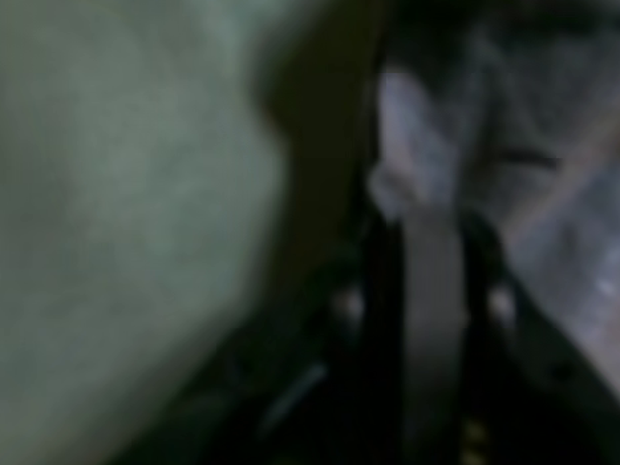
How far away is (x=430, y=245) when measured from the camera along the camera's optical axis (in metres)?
0.102

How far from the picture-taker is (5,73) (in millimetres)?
130

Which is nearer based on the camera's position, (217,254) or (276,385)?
(276,385)

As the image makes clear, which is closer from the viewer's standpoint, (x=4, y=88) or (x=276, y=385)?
(x=276, y=385)

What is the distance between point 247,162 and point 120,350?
0.041 meters

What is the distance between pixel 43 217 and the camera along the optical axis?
132 millimetres

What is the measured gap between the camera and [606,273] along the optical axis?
0.142 meters

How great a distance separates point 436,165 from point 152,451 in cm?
7.9

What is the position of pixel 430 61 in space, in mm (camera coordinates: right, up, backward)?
(22, 31, -133)

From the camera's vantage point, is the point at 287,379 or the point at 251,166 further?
the point at 251,166

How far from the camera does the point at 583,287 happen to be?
0.140 meters

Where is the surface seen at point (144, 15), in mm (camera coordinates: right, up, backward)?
(-28, 37, -134)

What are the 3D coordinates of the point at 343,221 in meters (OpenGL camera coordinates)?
(0.007, 0.002, -0.141)

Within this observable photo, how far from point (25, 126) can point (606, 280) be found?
0.112 metres

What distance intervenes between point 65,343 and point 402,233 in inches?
2.62

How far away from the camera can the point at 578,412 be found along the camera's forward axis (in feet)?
0.238

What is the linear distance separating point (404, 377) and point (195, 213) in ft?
0.187

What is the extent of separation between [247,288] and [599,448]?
0.083 metres

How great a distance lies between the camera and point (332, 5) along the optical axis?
139mm

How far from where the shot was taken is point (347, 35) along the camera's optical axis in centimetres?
13.8

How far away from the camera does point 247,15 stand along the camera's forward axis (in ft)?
0.451
